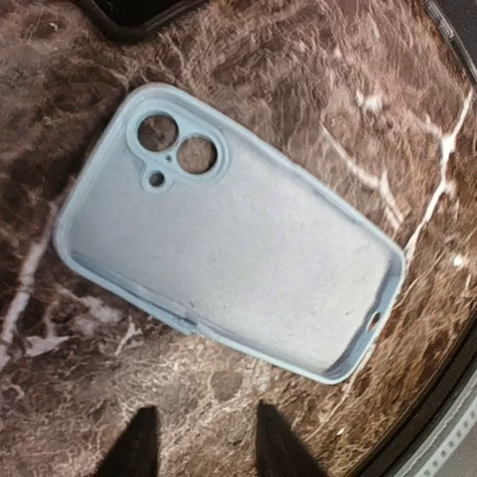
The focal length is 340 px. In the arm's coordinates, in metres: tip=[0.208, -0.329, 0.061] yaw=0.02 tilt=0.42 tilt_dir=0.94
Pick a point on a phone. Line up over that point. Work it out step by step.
Phone: pixel (124, 20)
Going straight down, the gripper lands at: (177, 358)
Error right in the picture ≈ -0.020 m
Error up in the picture ≈ 0.135 m
Picture right, in the arm's axes = (cos(yaw), sin(yaw)) = (cos(0.02), sin(0.02)) = (1.000, 0.020)
Picture up, in the arm's axes = (-sin(yaw), cos(yaw)) = (-0.020, 1.000)
Move = error right × picture right + error up × picture up = -0.020 × (1.000, 0.020) + 0.135 × (-0.020, 1.000) = (-0.023, 0.135) m
New position = tip + move = (0.208, -0.329) + (-0.023, 0.135) = (0.185, -0.194) m
Distance to move = √((-0.023)² + 0.135²) = 0.137 m
Already lined up (within 0.02 m)? 0.137 ≥ 0.02, so no
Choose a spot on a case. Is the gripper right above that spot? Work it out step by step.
Case: pixel (243, 253)
Going straight down, the gripper lands at: (177, 358)
Error right in the picture ≈ 0.028 m
Error up in the picture ≈ 0.043 m
Picture right, in the arm's axes = (cos(yaw), sin(yaw)) = (cos(0.02), sin(0.02)) = (1.000, 0.020)
Picture up, in the arm's axes = (-sin(yaw), cos(yaw)) = (-0.020, 1.000)
Move = error right × picture right + error up × picture up = 0.028 × (1.000, 0.020) + 0.043 × (-0.020, 1.000) = (0.027, 0.044) m
New position = tip + move = (0.208, -0.329) + (0.027, 0.044) = (0.235, -0.285) m
Distance to move = √(0.027² + 0.044²) = 0.052 m
Lined up (within 0.02 m)? 0.052 ≥ 0.02, so no
